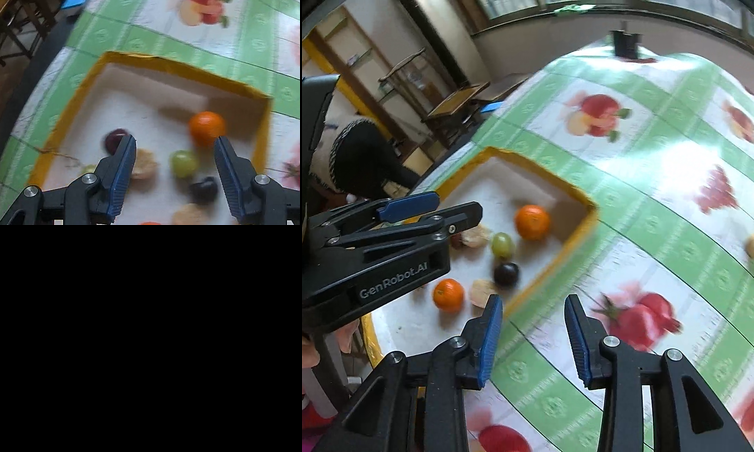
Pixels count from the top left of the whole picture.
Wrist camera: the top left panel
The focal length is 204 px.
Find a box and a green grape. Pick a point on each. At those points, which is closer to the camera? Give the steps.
Box: pixel (177, 65), depth ≈ 19.7 cm
Green grape: pixel (183, 162), depth ≈ 17.7 cm
Depths: 17.7 < 19.7
Closer: green grape
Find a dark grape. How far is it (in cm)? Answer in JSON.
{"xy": [203, 189], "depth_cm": 16.5}
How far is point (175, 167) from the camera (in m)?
0.18
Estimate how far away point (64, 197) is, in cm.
6.9
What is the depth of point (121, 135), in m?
0.18
